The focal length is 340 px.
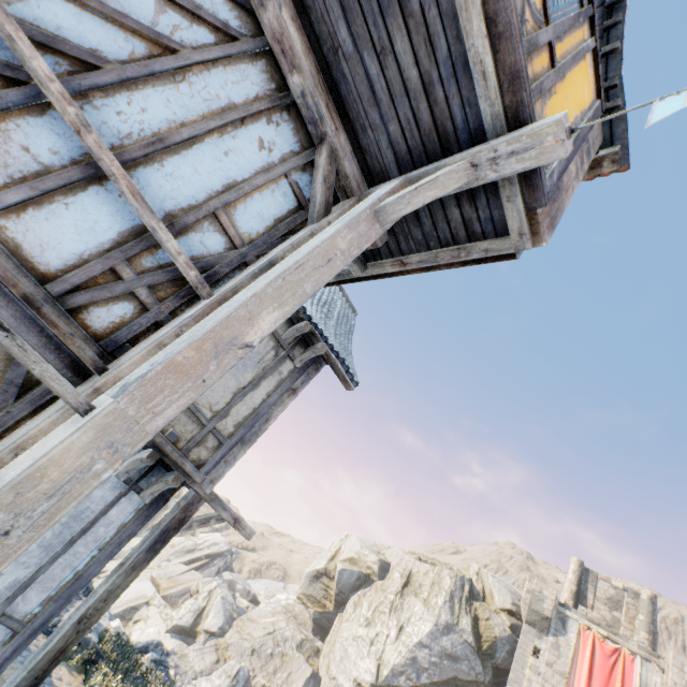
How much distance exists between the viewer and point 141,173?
8.16 feet

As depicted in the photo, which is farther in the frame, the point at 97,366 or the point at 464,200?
the point at 464,200

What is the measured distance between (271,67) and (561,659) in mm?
33704

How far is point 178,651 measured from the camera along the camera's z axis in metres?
26.7

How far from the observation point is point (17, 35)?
1826mm

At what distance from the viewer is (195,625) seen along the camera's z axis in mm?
28500

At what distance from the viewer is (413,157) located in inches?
125

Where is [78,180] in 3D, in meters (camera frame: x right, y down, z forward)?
(-1.72, -1.05, 2.23)

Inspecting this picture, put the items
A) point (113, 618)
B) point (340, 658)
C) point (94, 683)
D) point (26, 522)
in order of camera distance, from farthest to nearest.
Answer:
1. point (340, 658)
2. point (113, 618)
3. point (94, 683)
4. point (26, 522)

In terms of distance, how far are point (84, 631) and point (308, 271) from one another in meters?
5.86

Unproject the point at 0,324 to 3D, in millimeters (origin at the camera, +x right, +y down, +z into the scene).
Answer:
(-1372, -75, 1374)

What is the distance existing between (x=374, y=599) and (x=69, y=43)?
37120 millimetres

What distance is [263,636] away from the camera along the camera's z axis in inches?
1139

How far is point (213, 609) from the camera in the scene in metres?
29.8

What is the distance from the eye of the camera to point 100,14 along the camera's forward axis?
2287 millimetres

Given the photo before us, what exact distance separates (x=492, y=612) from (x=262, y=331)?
3527cm

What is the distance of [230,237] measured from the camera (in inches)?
116

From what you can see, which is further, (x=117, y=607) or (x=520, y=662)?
(x=117, y=607)

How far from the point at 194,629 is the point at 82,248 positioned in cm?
3694

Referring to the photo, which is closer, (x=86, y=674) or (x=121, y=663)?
(x=86, y=674)

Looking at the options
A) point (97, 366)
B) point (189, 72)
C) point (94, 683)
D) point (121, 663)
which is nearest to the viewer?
point (97, 366)

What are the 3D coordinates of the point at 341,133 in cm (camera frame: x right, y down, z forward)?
(-2, -204, 333)

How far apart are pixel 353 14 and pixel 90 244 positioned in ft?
8.76
